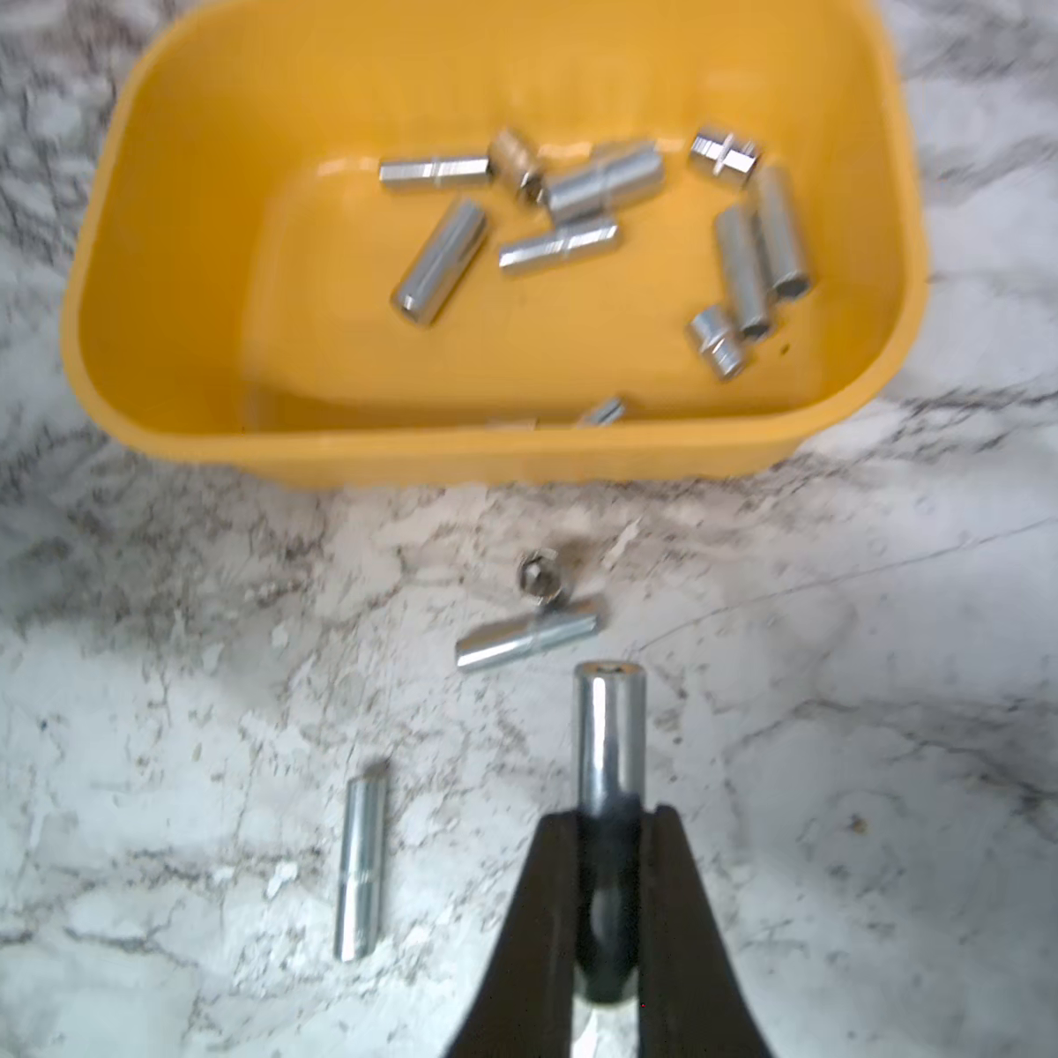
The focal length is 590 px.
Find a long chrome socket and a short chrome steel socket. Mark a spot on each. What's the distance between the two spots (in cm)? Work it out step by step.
Long chrome socket: at (458, 236), depth ≈ 23.3 cm
Short chrome steel socket: at (723, 156), depth ≈ 23.5 cm
Difference in the image plane ≈ 10.9 cm
Depth difference = 23.5 − 23.3 = 0.2 cm
Total distance = √(difference in the image plane² + depth difference²) = √(10.9² + 0.2²) = 10.9 cm
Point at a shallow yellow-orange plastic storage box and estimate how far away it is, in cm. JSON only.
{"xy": [241, 350], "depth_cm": 22.9}
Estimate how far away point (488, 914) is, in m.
0.182
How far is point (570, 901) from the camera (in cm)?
7.6
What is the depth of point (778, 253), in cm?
21.9
